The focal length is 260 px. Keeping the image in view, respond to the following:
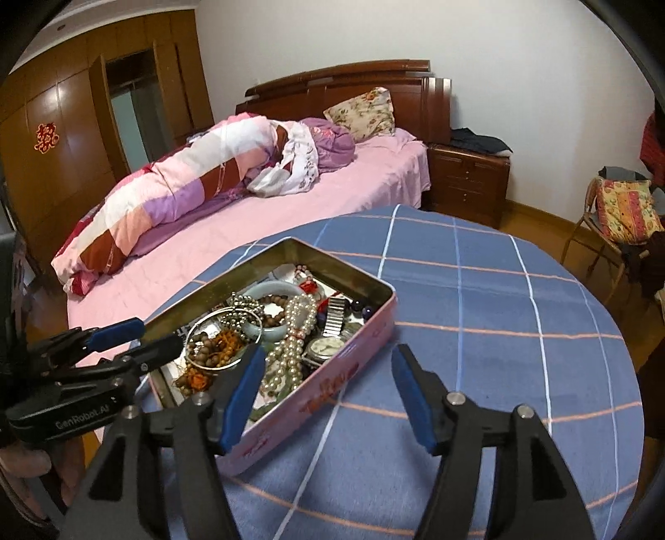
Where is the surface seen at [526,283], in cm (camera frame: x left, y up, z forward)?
(-23.3, 0.0, 22.5)

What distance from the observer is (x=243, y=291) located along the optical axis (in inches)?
10.50

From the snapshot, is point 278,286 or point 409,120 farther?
point 409,120

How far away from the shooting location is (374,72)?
1304 mm

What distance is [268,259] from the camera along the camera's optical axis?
276 millimetres

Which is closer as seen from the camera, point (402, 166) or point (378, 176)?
point (378, 176)

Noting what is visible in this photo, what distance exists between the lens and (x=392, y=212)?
0.365 meters

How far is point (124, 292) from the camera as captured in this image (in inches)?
22.93

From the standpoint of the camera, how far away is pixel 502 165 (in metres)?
1.075

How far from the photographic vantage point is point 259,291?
25.5 centimetres

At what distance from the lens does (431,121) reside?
1273 mm

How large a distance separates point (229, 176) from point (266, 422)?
2.974 feet

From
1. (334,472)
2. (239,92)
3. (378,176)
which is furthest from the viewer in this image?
(239,92)

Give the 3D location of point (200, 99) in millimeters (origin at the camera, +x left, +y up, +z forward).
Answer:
(1473, 2200, 2185)

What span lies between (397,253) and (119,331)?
300 mm

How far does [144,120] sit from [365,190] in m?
3.200

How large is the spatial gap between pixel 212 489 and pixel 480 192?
1.674 metres

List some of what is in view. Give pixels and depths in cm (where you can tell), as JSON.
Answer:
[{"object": "pink tin", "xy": [333, 374], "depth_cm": 16.7}, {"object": "rolled striped quilt", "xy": [187, 195], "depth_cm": 75.9}, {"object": "nightstand", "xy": [468, 179], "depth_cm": 126.8}, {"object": "wristwatch", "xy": [328, 345], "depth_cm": 20.0}, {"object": "pink bed", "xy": [291, 208], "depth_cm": 79.3}, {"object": "pearl necklace", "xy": [291, 345]}]
